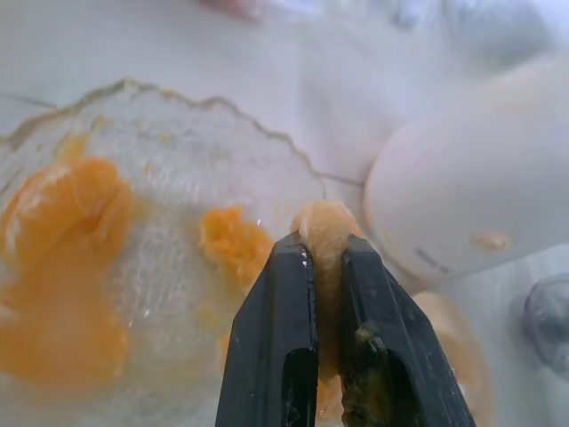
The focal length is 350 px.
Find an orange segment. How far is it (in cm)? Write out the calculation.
Location: (234, 242)
Edges: (216, 263), (255, 224)
Size in the image = sqrt((255 - 216)**2 + (263 - 224)**2) = 55 px
Physical size ~ 3.2 cm
Depth = focal length * physical size / size in the image = 350 * 3.2 / 55 = 20.4 cm
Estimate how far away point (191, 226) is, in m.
0.20
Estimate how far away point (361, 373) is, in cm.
6.2
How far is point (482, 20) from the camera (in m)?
0.52
